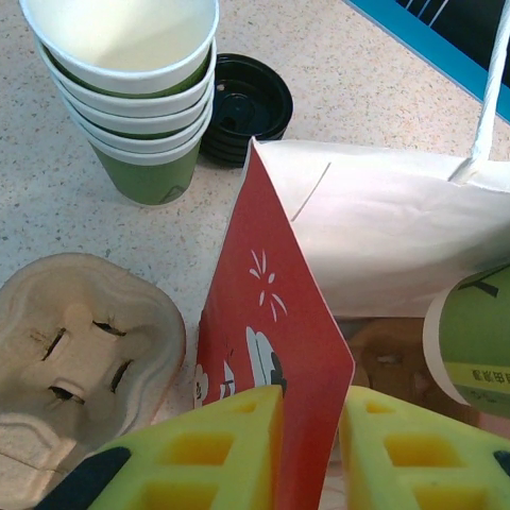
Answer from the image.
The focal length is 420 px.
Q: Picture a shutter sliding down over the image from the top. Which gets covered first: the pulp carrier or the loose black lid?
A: The loose black lid.
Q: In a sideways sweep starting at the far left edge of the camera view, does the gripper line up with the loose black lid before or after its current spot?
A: Before.
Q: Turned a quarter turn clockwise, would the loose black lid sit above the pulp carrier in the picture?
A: No.
